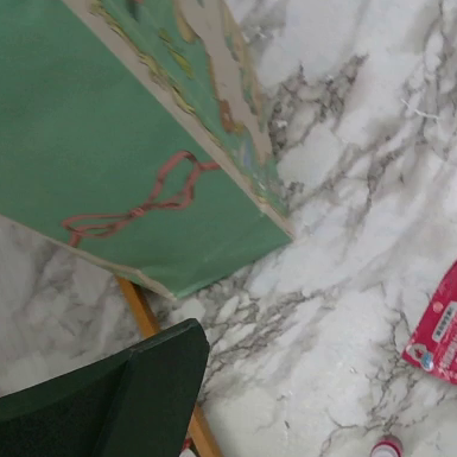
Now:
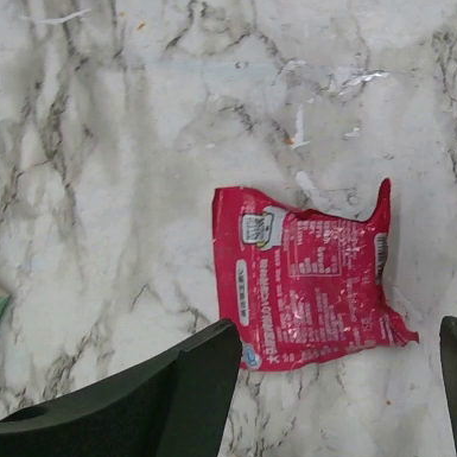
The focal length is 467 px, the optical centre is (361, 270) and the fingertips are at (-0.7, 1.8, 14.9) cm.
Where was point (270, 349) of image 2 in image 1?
[443, 363]
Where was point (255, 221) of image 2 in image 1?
out of view
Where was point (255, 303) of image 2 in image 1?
[451, 331]
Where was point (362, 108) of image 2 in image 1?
out of view
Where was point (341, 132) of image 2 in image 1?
out of view
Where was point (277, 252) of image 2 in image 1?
out of view
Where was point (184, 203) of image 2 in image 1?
[435, 251]
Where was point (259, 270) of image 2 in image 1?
out of view
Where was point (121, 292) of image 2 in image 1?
[362, 277]
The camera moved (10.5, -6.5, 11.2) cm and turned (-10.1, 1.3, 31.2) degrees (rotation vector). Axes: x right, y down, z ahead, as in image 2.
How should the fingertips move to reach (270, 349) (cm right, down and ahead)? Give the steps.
Match in image 1: (443, 363)
Lens distortion: small
With the camera's turn undone = (443, 363) rotated by (10.1, -1.3, -31.2) degrees = (446, 231)
Parallax in x = 446 - 270 = 176 px
Pixels from centre = 446 - 361 = 85 px
Depth = (focal length * move right - pixels from centre * move ahead) / parallax = (467 * 10.5 - 85 * 11.2) / 176 = (4903.5 - 952) / 176 = 3951.5 / 176 = 22.5 cm
Right of the camera = (x - centre x) * depth / focal length = (270 - 361) * 22.5 / 467 = -4.4 cm
Down from the camera = (y - centre y) * depth / focal length = (349 - 270) * 22.5 / 467 = 3.8 cm
From the fingertips = (right, down, depth) - fingertips = (-4.4, 3.8, 22.5) - (-0.7, 1.8, 14.9) = (-3.7, 2.0, 7.6) cm
If I closed now, would that point be between the fingertips? no
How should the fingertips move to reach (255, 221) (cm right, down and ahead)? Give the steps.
Match in image 1: out of view, so can't triangulate
Estimated depth: about 21.9 cm
Right of the camera = (x - centre x) * depth / focal length = (255 - 361) * 21.9 / 467 = -5.0 cm
Down from the camera = (y - centre y) * depth / focal length = (221 - 270) * 21.9 / 467 = -2.3 cm
From the fingertips = (right, down, depth) - fingertips = (-5.0, -2.3, 21.9) - (-0.7, 1.8, 14.9) = (-4.3, -4.1, 7.0) cm
If I closed now, would that point be between the fingertips? no
